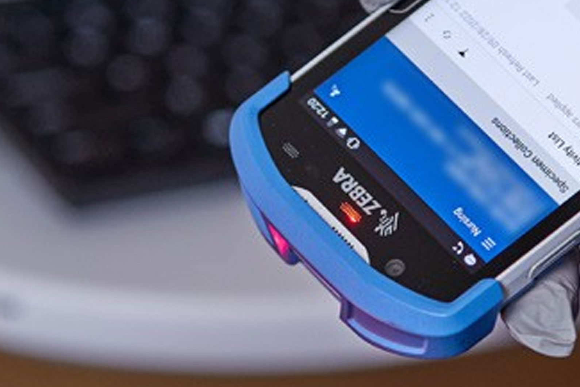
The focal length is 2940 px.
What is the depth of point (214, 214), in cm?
88.2
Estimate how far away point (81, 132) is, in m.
0.89
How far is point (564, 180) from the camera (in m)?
0.68
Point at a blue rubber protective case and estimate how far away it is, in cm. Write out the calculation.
Location: (342, 264)
Edge pixels: (231, 146), (455, 354)
Size in the image = √((455 − 231)² + (354 − 146)²) = 306 px
Physical size ≈ 7.0 cm
Distance = focal length × physical size / size in the image = 2940 × 7.0 / 306 = 67.3 cm
